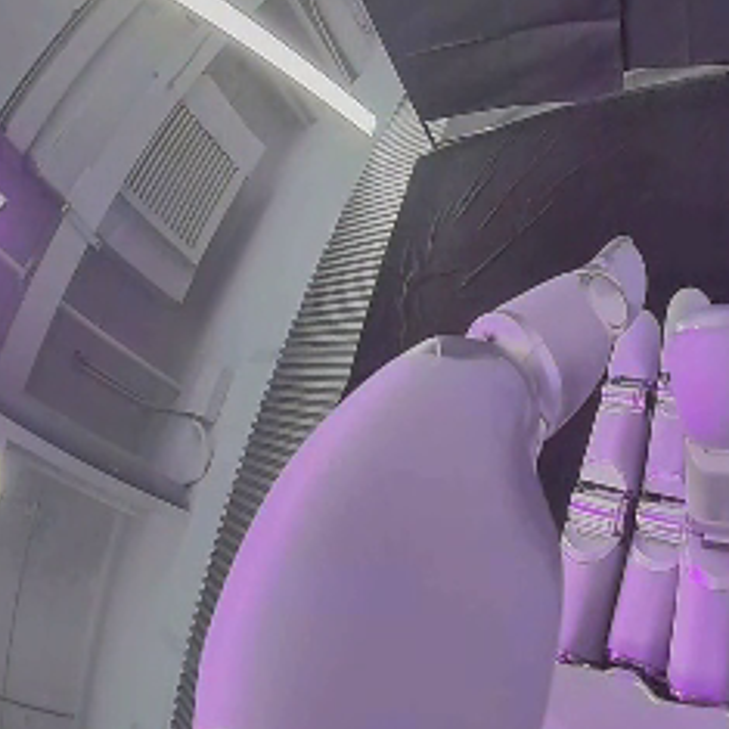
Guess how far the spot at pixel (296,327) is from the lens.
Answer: 1633 mm.
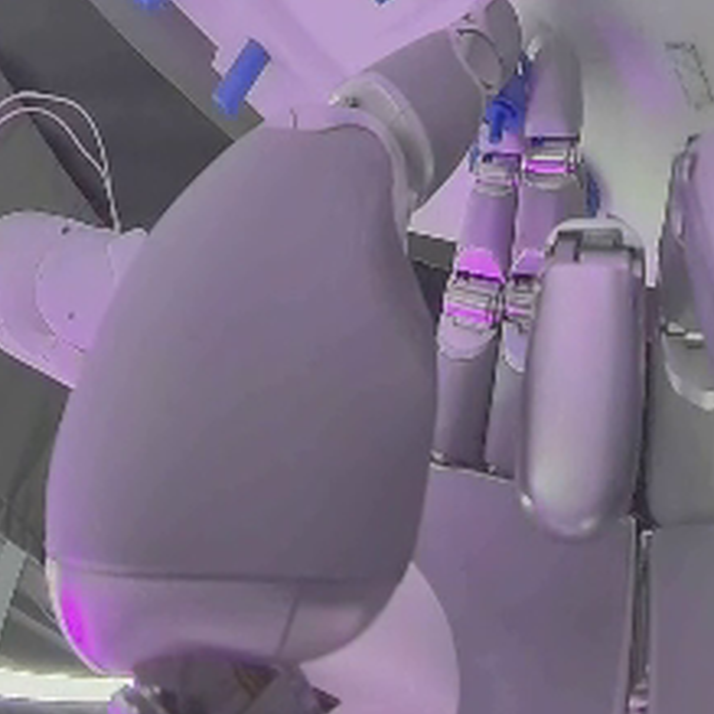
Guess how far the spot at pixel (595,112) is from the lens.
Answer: 115 mm.
